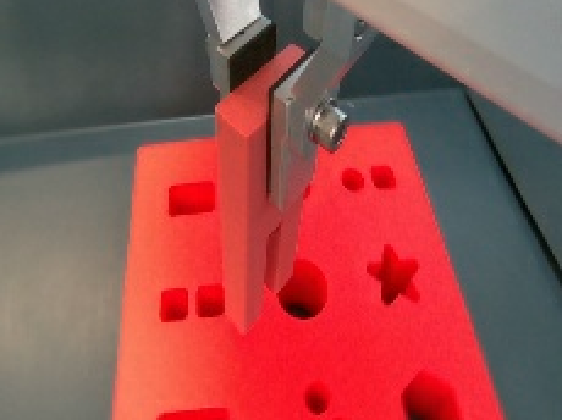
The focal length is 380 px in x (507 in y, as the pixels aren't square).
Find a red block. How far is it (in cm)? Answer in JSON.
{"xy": [362, 401], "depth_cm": 22.6}
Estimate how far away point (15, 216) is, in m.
0.352
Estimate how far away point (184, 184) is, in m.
0.302
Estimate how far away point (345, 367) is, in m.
0.235
